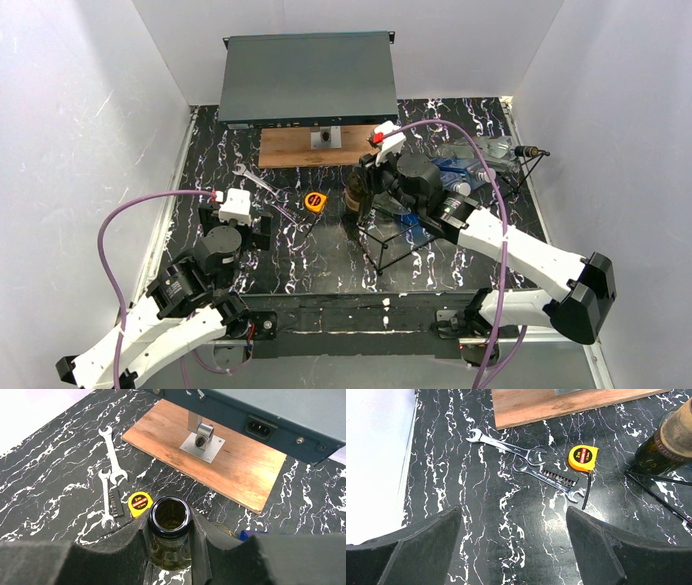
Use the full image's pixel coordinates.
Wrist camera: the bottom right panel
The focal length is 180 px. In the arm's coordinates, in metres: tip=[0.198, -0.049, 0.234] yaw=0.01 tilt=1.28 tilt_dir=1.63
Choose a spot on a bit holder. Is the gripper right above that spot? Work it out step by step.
Bit holder: at (558, 477)
Going straight down, the gripper lands at: (531, 541)
Error right in the image ≈ 0.063 m
Error up in the image ≈ 0.134 m
Image right, in the arm's axes = (cos(yaw), sin(yaw)) = (cos(0.01), sin(0.01)) = (1.000, 0.010)
Image up, in the arm's axes = (-sin(yaw), cos(yaw)) = (-0.010, 1.000)
Move = error right × image right + error up × image up = 0.063 × (1.000, 0.010) + 0.134 × (-0.010, 1.000) = (0.062, 0.135) m
Target = tip + move = (0.198, -0.049) + (0.062, 0.135) = (0.260, 0.086) m
Distance to move = √(0.062² + 0.135²) = 0.149 m
Lined up (within 0.02 m)? 0.149 ≥ 0.02, so no
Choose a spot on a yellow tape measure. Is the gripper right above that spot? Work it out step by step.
Yellow tape measure: at (584, 457)
Going straight down, the gripper lands at: (531, 541)
Error right in the image ≈ 0.120 m
Error up in the image ≈ 0.169 m
Image right, in the arm's axes = (cos(yaw), sin(yaw)) = (cos(0.01), sin(0.01)) = (1.000, 0.010)
Image up, in the arm's axes = (-sin(yaw), cos(yaw)) = (-0.010, 1.000)
Move = error right × image right + error up × image up = 0.120 × (1.000, 0.010) + 0.169 × (-0.010, 1.000) = (0.118, 0.170) m
Target = tip + move = (0.198, -0.049) + (0.118, 0.170) = (0.316, 0.121) m
Distance to move = √(0.118² + 0.170²) = 0.207 m
Lined up (within 0.02 m)? 0.207 ≥ 0.02, so no
